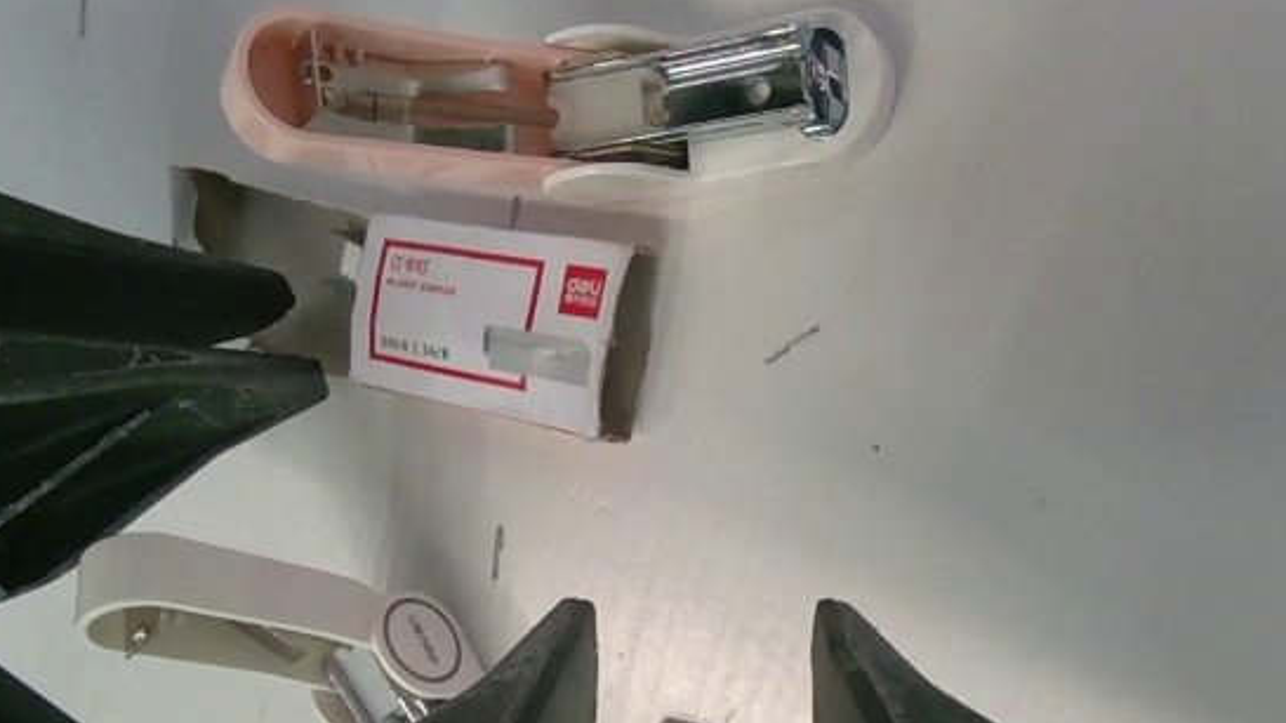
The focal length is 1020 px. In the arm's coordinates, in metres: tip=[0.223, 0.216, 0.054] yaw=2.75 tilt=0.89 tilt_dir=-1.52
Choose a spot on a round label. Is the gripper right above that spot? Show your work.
Round label: pixel (425, 648)
Going straight down, the gripper lands at: (827, 565)
Gap right in the picture ≈ -0.089 m
Gap up in the picture ≈ -0.024 m
Picture right, in the arm's axes = (cos(yaw), sin(yaw)) = (cos(2.75), sin(2.75)) = (-0.924, 0.382)
Picture up, in the arm's axes = (-sin(yaw), cos(yaw)) = (-0.382, -0.924)
Move = gap right × picture right + gap up × picture up = -0.089 × (-0.924, 0.382) + (-0.024) × (-0.382, -0.924) = (0.091, -0.012) m
Target = tip + move = (0.223, 0.216) + (0.091, -0.012) = (0.314, 0.204) m
Length of the move = √(0.091² + (-0.012)²) = 0.092 m
Lined up (within 0.02 m)? 0.092 ≥ 0.02, so no
